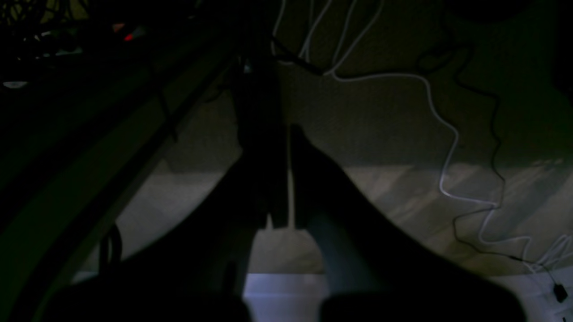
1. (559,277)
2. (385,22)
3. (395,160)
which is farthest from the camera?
(559,277)

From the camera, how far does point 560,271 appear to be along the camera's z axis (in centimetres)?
103.5

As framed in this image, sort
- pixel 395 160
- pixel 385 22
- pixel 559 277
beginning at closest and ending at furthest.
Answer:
pixel 385 22, pixel 395 160, pixel 559 277

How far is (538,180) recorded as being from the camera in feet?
2.46

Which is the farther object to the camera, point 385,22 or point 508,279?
point 508,279

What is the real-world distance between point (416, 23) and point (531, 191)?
0.69 m

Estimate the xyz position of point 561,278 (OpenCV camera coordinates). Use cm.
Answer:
(118.3, 50.5, 103.0)

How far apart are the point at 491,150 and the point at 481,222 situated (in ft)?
1.04

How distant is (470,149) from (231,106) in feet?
2.21

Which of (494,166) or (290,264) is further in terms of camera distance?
(290,264)

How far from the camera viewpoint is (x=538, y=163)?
0.71 metres

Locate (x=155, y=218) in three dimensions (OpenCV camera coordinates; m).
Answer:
(-0.510, 0.223, 0.947)

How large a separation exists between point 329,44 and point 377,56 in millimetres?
111

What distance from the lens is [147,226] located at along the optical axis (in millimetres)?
973

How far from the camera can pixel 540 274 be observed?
105.3 centimetres

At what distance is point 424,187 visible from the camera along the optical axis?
30.27 inches

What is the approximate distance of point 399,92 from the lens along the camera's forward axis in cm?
59.5

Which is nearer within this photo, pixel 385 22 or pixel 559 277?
pixel 385 22

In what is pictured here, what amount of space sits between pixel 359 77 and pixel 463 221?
0.67 m

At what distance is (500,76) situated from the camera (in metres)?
0.56

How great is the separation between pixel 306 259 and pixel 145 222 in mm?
672

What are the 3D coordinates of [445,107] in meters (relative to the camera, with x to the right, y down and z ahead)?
(0.396, -0.136, 0.613)

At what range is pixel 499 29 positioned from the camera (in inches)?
19.87
